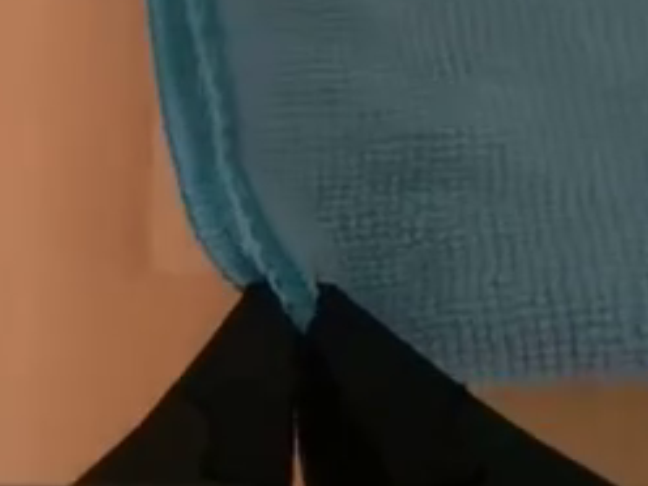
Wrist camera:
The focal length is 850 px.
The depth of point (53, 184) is 14cm.
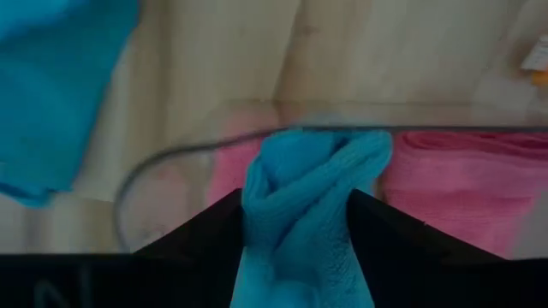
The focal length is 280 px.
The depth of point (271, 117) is 19cm.
